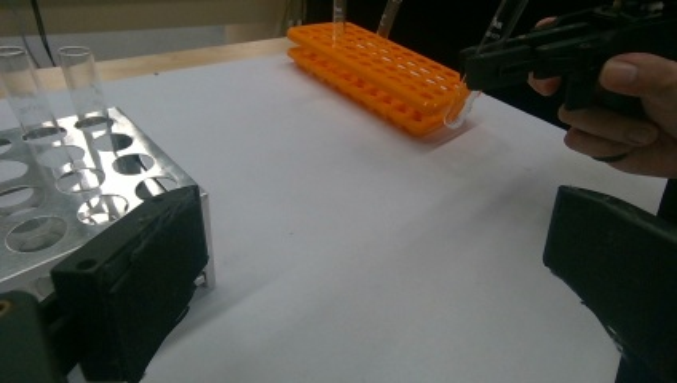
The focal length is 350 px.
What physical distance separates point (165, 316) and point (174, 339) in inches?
5.29

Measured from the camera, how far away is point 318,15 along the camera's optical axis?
142.8 centimetres

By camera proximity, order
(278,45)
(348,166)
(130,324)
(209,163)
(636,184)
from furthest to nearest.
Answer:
(278,45)
(636,184)
(348,166)
(209,163)
(130,324)

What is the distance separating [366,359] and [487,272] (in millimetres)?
121

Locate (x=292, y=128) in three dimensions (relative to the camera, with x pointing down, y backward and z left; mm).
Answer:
(-65, -364, 46)

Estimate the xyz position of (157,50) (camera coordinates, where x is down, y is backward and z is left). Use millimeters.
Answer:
(-695, -1699, 889)

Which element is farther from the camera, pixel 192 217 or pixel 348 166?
pixel 348 166

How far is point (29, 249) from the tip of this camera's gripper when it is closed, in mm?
127

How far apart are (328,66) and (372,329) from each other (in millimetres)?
357

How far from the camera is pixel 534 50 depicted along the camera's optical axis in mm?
235

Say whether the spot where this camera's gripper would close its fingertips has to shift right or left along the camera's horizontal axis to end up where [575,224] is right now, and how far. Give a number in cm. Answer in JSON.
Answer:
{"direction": "right", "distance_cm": 4.7}

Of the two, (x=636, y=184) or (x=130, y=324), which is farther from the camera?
(x=636, y=184)

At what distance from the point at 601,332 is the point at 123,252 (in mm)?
291

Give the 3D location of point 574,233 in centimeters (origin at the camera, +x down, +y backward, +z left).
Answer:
(1.1, -8.4, -5.8)

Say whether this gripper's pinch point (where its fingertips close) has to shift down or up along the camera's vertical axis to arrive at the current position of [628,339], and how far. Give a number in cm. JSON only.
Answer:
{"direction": "down", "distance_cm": 2.4}

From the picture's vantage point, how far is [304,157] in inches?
12.98

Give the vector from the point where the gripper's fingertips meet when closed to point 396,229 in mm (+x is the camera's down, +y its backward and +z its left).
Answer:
(24, -164, -37)

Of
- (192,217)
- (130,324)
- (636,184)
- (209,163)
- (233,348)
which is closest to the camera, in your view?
(130,324)

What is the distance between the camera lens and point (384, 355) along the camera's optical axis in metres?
0.196

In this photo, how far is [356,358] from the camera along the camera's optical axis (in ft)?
0.630

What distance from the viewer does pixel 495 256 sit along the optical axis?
0.896ft

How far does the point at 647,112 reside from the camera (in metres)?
0.236

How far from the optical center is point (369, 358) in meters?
0.193

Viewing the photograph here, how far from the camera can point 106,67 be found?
1.421 ft

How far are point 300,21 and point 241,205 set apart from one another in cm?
178.7

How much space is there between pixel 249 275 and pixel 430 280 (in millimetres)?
124
